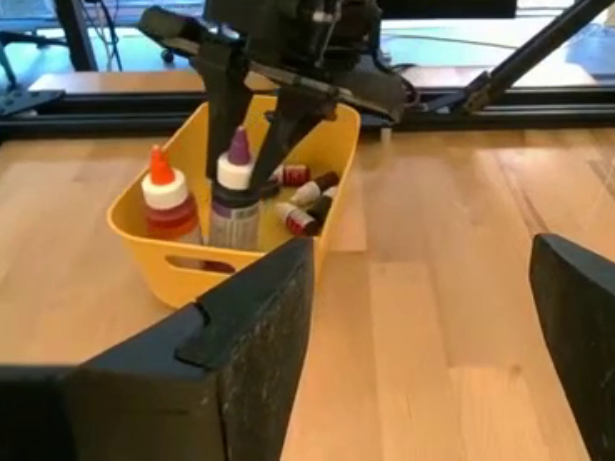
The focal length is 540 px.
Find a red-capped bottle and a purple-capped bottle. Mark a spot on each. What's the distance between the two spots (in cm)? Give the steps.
Red-capped bottle: at (167, 195), depth ≈ 34.8 cm
Purple-capped bottle: at (237, 212), depth ≈ 35.4 cm
Offset across the image ≈ 4.5 cm
Depth offset = 35.4 − 34.8 = 0.6 cm
Distance = √(offset across the image² + depth offset²) = √(4.5² + 0.6²) = 4.5 cm
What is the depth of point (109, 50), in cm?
218.1
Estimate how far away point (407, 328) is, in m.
0.374
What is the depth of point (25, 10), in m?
2.687
